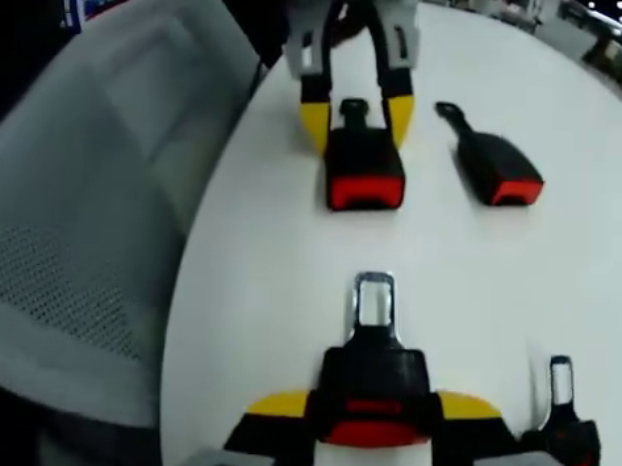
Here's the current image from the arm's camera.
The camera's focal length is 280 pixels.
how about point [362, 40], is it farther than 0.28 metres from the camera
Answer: yes
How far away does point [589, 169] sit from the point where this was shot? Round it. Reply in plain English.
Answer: Close to 0.20 metres.
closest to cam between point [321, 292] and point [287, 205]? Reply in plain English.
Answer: The closer one is point [321, 292].
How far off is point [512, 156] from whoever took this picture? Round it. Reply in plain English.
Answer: Depth: 0.17 metres.
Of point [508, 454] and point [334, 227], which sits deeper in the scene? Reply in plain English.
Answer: Point [334, 227] is farther.
